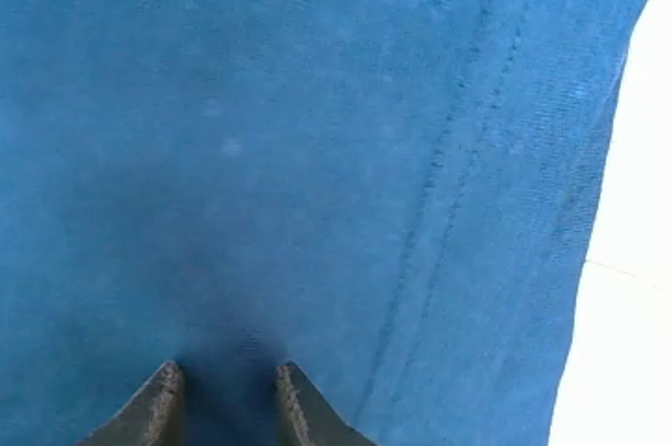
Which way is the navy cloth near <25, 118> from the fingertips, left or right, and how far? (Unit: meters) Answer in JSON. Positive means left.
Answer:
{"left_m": 0.04}
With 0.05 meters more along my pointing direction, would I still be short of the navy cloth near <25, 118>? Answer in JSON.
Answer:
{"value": false}
